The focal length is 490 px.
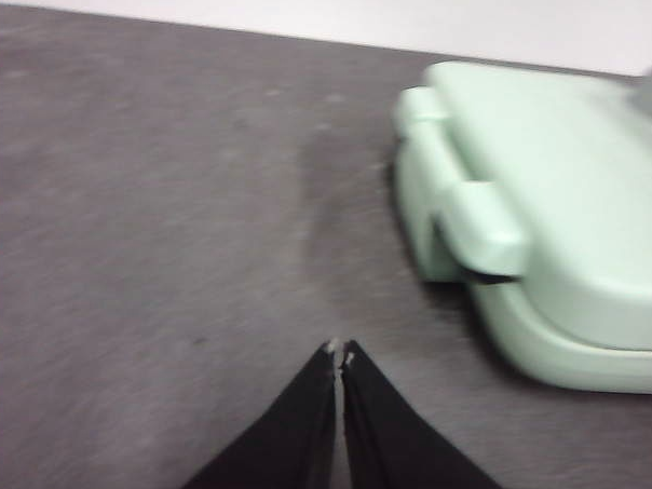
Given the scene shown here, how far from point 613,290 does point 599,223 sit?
0.040 metres

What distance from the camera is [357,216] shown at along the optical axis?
0.345 meters

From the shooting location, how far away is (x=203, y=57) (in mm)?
546

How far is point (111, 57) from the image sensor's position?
512 mm

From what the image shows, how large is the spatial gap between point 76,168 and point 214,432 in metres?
0.228

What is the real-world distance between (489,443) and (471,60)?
58.0cm

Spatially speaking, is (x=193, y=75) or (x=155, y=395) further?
(x=193, y=75)

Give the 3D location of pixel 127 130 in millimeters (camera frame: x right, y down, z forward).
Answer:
(-158, -92, 398)

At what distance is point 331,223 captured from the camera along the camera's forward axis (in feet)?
1.097

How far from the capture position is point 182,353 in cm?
23.8

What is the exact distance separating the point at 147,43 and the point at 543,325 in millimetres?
528

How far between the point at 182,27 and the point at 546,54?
499 mm

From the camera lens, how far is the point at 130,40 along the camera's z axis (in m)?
0.561

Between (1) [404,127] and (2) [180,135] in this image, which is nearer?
(1) [404,127]

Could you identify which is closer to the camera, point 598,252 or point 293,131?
point 598,252

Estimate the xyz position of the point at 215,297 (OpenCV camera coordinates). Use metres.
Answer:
(-0.060, 0.029, 0.269)

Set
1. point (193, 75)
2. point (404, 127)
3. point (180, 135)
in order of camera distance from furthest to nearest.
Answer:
point (193, 75)
point (180, 135)
point (404, 127)

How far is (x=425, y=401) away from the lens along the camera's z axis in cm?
23.4

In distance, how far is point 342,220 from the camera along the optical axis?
33.9 cm

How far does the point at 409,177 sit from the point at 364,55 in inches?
14.59

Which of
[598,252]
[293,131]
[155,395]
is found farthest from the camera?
[293,131]

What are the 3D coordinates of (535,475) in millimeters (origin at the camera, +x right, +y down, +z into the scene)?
(90, 99, 211)

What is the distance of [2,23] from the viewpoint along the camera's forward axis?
0.556 metres
